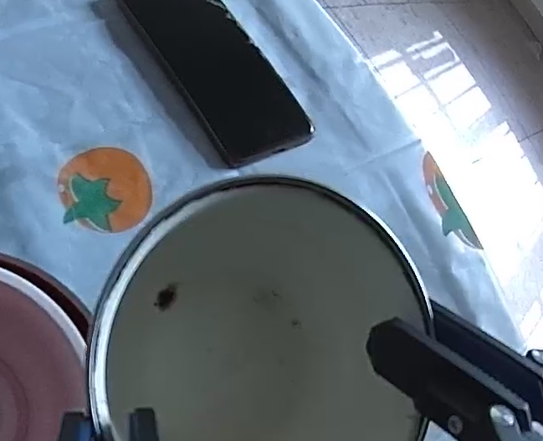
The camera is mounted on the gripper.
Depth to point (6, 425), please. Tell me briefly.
Depth: 188 millimetres.
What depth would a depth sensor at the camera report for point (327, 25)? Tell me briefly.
409 millimetres, roughly.
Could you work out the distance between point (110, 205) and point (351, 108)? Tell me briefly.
approx 199 millimetres
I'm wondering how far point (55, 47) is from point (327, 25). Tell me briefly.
222 millimetres
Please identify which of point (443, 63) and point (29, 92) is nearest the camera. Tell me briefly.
Looks like point (29, 92).
